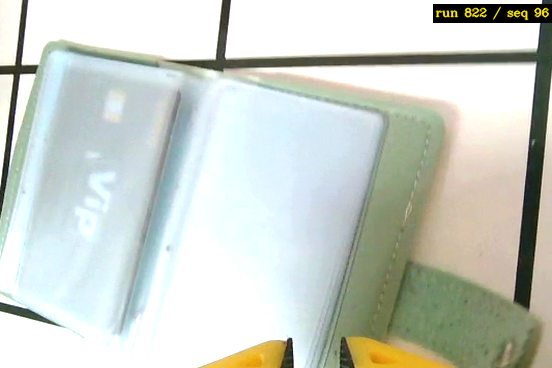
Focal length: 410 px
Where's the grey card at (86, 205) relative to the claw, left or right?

Left

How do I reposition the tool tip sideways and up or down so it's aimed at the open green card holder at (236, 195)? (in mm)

Left: 25 millimeters, then up: 19 millimeters

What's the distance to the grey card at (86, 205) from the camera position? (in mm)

146 millimeters

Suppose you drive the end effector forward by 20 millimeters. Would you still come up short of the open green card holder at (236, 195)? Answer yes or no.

Yes

